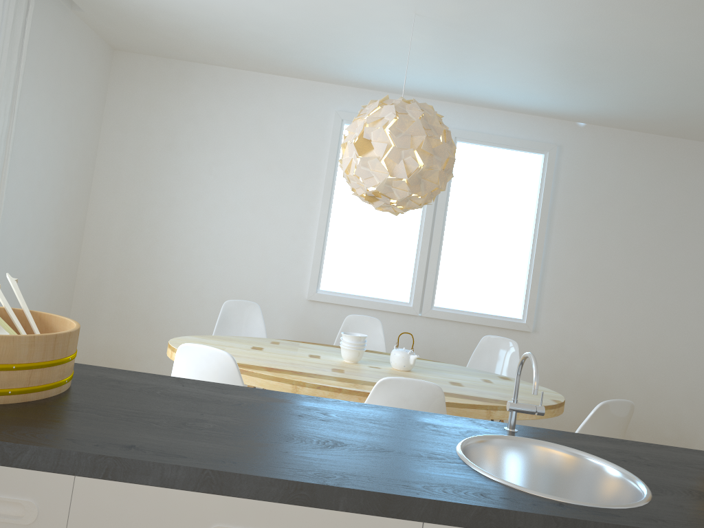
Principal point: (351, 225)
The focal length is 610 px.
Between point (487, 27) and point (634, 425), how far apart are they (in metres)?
3.61

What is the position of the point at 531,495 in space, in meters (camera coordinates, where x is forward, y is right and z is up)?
(1.14, 0.34, -0.51)

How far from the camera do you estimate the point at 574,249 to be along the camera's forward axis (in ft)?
16.8

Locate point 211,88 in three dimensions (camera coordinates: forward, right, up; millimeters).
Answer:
(5052, -1167, 1140)

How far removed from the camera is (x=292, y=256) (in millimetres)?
5028

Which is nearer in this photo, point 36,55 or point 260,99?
point 36,55

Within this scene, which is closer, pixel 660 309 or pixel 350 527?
pixel 350 527

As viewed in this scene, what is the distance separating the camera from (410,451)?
1295 millimetres

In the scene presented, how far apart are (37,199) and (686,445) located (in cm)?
541

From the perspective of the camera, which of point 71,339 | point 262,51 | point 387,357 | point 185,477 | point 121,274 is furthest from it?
point 121,274

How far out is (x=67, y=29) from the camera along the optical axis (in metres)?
4.17

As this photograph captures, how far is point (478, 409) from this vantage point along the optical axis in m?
2.85

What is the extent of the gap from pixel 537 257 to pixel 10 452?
455cm

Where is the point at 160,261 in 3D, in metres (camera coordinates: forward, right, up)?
(4.99, -1.57, -0.30)

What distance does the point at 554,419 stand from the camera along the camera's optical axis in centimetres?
506

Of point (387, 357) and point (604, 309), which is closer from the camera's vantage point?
point (387, 357)

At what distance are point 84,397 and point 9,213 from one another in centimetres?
294

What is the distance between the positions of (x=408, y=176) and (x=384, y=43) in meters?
1.25

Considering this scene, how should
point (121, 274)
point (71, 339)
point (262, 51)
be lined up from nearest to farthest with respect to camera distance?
1. point (71, 339)
2. point (262, 51)
3. point (121, 274)

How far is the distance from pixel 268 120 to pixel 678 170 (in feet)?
11.5

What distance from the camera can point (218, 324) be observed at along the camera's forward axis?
4.07 metres

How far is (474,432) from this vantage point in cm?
152

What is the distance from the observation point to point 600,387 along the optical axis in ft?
16.7
